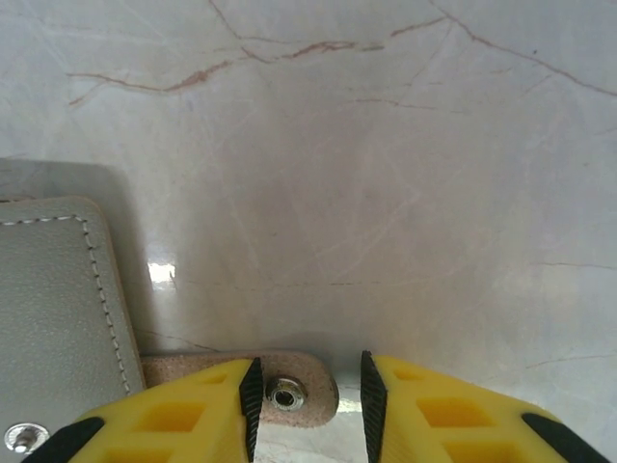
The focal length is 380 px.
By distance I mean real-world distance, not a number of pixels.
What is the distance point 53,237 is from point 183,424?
0.141 feet

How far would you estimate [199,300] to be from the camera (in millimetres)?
86

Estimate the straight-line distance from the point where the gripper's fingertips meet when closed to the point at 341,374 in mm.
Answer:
8

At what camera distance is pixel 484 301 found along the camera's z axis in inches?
3.43

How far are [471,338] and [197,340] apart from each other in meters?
0.07

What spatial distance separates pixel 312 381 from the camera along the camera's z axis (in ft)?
0.30

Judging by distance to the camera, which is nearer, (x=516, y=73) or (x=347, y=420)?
(x=516, y=73)

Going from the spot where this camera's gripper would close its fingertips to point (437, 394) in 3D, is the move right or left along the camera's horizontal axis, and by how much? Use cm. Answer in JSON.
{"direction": "right", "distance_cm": 2.3}

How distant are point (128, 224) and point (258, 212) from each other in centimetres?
2.8

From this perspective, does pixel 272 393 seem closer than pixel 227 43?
No

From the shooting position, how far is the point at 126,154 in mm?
74

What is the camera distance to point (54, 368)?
7.9 cm

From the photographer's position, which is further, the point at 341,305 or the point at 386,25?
the point at 341,305

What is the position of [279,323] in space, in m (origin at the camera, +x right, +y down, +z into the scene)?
(-0.006, 0.021, 0.089)

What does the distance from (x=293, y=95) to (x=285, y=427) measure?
83 millimetres

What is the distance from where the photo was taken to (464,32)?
6.7 cm

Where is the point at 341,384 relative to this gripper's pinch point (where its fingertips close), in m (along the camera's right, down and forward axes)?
(0.008, 0.003, 0.003)

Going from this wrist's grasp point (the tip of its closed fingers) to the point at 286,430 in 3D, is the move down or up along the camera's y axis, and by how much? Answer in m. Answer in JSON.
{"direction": "down", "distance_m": 0.018}

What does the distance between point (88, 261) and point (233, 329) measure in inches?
1.36

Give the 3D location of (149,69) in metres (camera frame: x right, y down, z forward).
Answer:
(-0.028, -0.030, 0.068)

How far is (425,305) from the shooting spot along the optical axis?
0.287 feet

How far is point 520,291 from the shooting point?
0.283 feet

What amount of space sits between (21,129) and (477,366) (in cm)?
11.3

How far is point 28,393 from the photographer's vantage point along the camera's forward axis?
3.14 inches

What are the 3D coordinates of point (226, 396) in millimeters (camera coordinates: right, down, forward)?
(-14, 30, 69)
